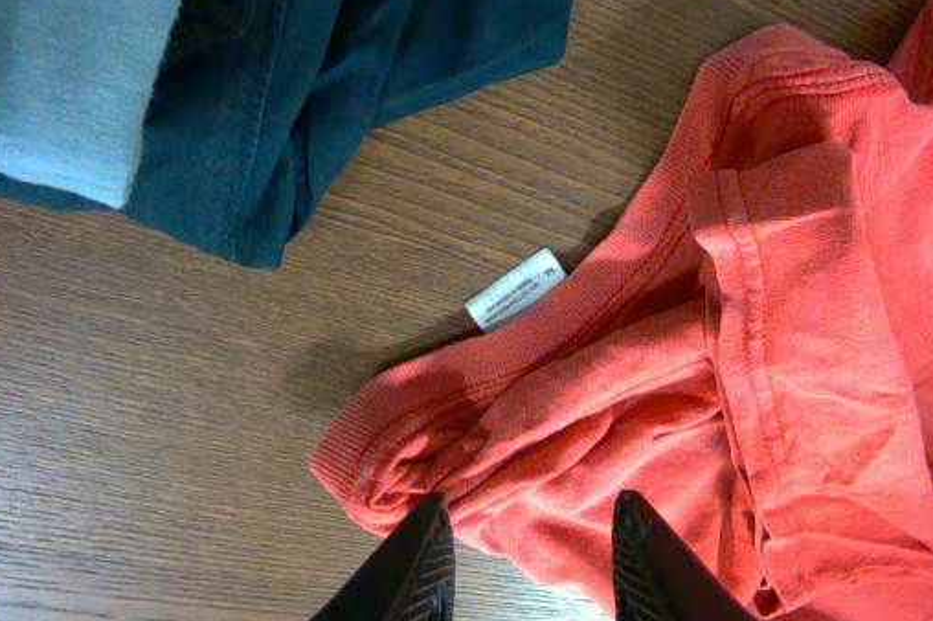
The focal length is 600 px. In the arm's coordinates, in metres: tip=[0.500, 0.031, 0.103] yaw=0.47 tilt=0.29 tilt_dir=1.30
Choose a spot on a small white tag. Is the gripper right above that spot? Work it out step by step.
Small white tag: pixel (526, 283)
Spot straight below the gripper: (473, 339)
Error right in the image ≈ 0.018 m
Error up in the image ≈ 0.017 m
Image right, in the arm's axes = (cos(yaw), sin(yaw)) = (cos(0.47), sin(0.47)) = (0.892, 0.453)
Image up, in the arm's axes = (-sin(yaw), cos(yaw)) = (-0.453, 0.892)
Move = error right × image right + error up × image up = 0.018 × (0.892, 0.453) + 0.017 × (-0.453, 0.892) = (0.008, 0.023) m
Target = tip + move = (0.500, 0.031) + (0.008, 0.023) = (0.508, 0.054) m
Distance to move = √(0.008² + 0.023²) = 0.024 m
Lined up (within 0.02 m)? 0.024 ≥ 0.02, so no
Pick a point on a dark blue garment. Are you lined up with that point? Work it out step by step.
Dark blue garment: pixel (305, 59)
Spot straight below the gripper: (473, 339)
Error right in the image ≈ -0.041 m
Error up in the image ≈ 0.079 m
Image right, in the arm's axes = (cos(yaw), sin(yaw)) = (cos(0.47), sin(0.47)) = (0.892, 0.453)
Image up, in the arm's axes = (-sin(yaw), cos(yaw)) = (-0.453, 0.892)
Move = error right × image right + error up × image up = -0.041 × (0.892, 0.453) + 0.079 × (-0.453, 0.892) = (-0.072, 0.052) m
Target = tip + move = (0.500, 0.031) + (-0.072, 0.052) = (0.428, 0.083) m
Distance to move = √((-0.072)² + 0.052²) = 0.089 m
Lined up (within 0.02 m)? 0.089 ≥ 0.02, so no
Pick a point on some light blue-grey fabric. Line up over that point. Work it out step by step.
Light blue-grey fabric: pixel (56, 41)
Spot straight below the gripper: (473, 339)
Error right in the image ≈ -0.074 m
Error up in the image ≈ 0.075 m
Image right, in the arm's axes = (cos(yaw), sin(yaw)) = (cos(0.47), sin(0.47)) = (0.892, 0.453)
Image up, in the arm's axes = (-sin(yaw), cos(yaw)) = (-0.453, 0.892)
Move = error right × image right + error up × image up = -0.074 × (0.892, 0.453) + 0.075 × (-0.453, 0.892) = (-0.100, 0.033) m
Target = tip + move = (0.500, 0.031) + (-0.100, 0.033) = (0.400, 0.064) m
Distance to move = √((-0.100)² + 0.033²) = 0.105 m
Already lined up (within 0.02 m)? 0.105 ≥ 0.02, so no
